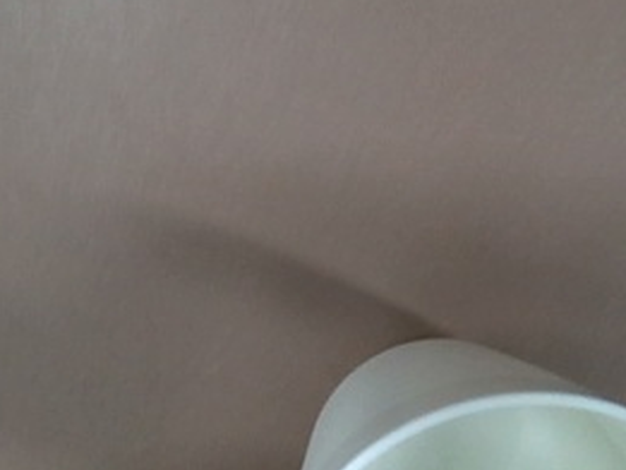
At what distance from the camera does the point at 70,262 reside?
224 mm

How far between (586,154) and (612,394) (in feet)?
0.196

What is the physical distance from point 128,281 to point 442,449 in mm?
84

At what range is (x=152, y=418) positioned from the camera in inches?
8.99

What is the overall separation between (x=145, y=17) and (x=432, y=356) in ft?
0.332

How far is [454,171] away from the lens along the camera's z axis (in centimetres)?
22.0

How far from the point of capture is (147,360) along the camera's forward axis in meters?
0.227

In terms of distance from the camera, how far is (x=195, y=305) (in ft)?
0.737

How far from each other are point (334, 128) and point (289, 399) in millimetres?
67

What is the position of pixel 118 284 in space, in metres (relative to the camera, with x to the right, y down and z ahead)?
(-0.046, 0.012, 0.224)

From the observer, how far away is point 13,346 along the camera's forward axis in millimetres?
227

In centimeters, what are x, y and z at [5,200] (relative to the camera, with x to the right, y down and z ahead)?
(-7.2, -0.8, 22.2)

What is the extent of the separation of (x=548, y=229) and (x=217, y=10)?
93 millimetres

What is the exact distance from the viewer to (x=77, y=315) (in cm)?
22.5

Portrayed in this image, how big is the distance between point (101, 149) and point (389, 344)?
0.083 meters

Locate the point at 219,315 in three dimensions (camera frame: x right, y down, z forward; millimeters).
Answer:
(-22, 19, 225)

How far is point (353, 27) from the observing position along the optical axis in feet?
0.709

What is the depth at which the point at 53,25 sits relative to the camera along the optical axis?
21.7 centimetres
